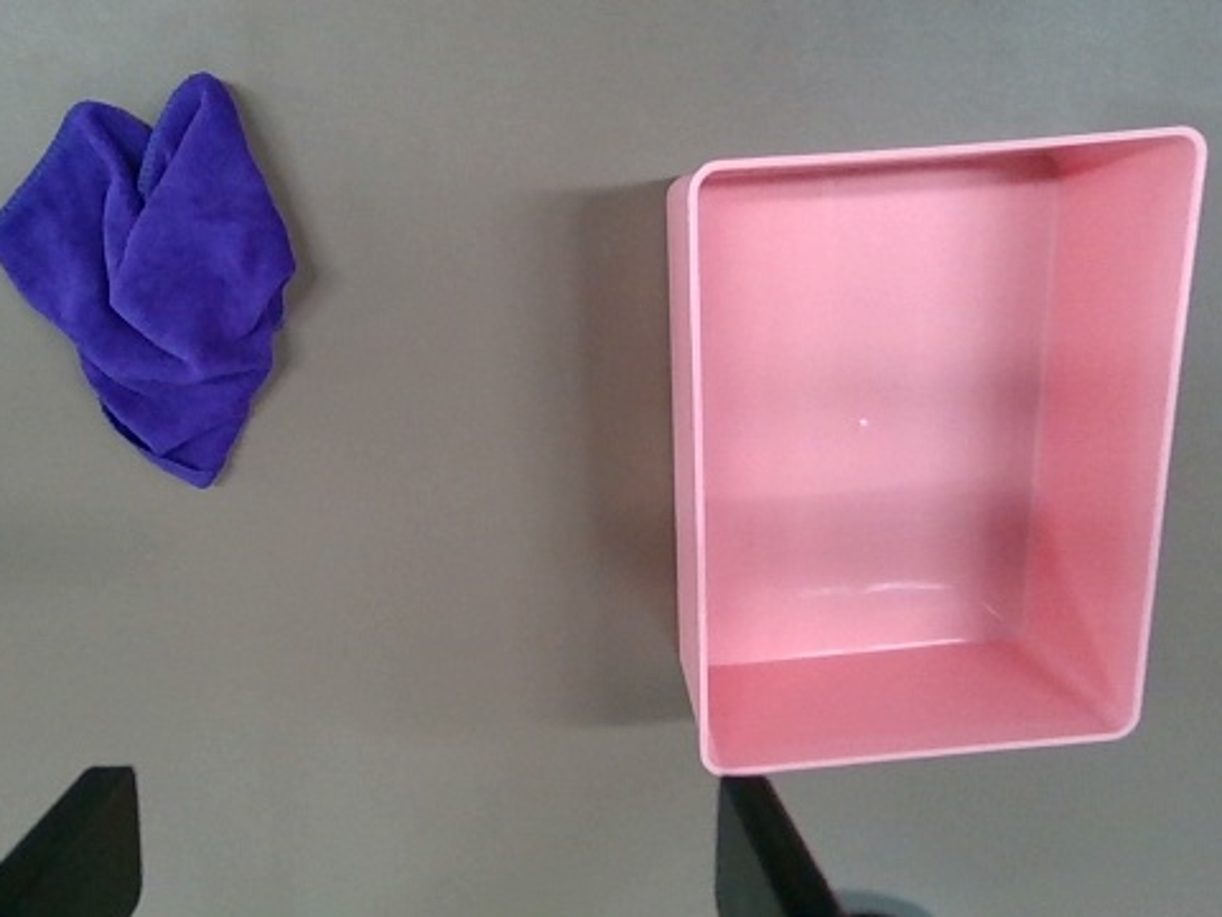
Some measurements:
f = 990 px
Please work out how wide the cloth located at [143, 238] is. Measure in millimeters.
About 133 millimeters
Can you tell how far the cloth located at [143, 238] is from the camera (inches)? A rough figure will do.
About 20 inches
